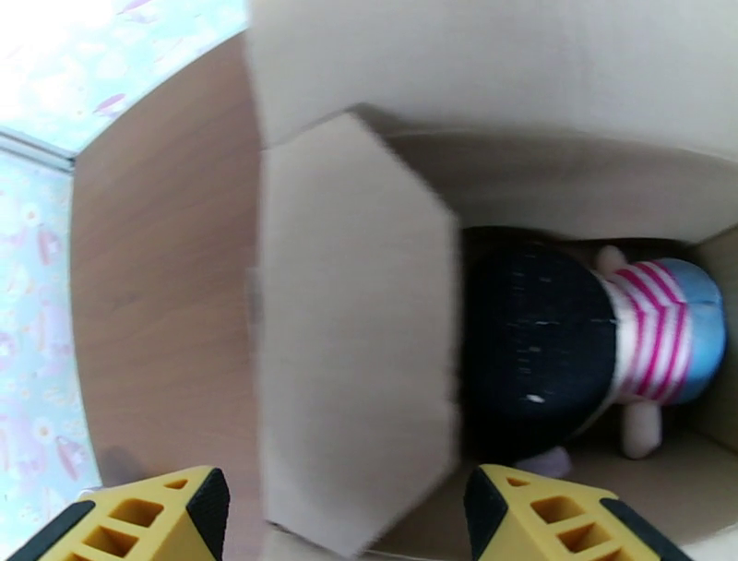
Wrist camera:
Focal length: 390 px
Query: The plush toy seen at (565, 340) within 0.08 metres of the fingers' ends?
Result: no
